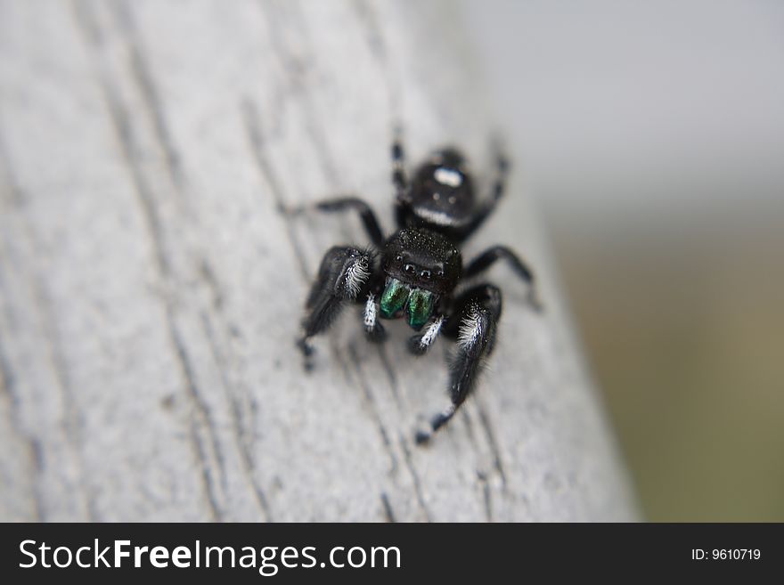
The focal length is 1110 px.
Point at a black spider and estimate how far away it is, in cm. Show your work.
Location: (420, 269)
Edges: (418, 440), (436, 151)
Span in pixels = √((436 - 418)² + (440 - 151)²) = 290 px
True span ≈ 1.3 cm
Distance from the camera = focal length · true span / span in pixels = 1110 · 1.3 / 290 = 5.0 cm
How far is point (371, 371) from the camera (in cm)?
4.4
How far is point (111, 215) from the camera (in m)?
0.046
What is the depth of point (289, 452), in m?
0.042
